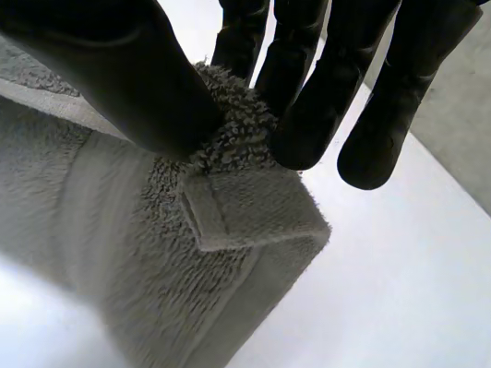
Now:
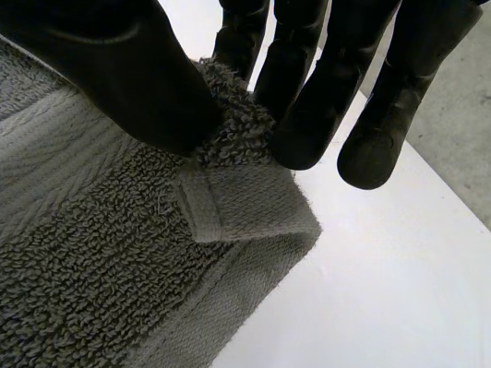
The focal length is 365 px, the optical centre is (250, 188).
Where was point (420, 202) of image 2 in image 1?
[466, 244]
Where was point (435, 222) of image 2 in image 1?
[476, 260]
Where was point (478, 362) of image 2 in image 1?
[487, 354]
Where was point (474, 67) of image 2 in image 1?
out of view
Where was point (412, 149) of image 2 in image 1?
[470, 200]
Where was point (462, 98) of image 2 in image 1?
out of view
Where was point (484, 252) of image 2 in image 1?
out of view
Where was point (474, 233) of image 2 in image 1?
out of view
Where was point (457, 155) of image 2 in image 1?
out of view
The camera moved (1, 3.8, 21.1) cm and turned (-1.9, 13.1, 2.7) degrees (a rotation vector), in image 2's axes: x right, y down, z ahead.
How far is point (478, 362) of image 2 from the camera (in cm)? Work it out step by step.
Match in image 1: (487, 354)
Lens distortion: small
With the camera's turn undone = (487, 354) rotated by (1.9, -13.1, -2.7) degrees = (386, 314)
Shift in x = 386 - 478 = -92 px
Pixels from centre = 386 - 250 = 136 px
Depth = (focal length * move right - pixels from centre * move ahead) / shift = (365 * 1 - 136 * 21.1) / (-92) = (365 - 2869.6) / (-92) = -2504.6 / (-92) = 27.2 cm
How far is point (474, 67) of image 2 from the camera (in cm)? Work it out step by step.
Match in image 1: out of view, so can't triangulate
Depth by eye ≈ 45.2 cm
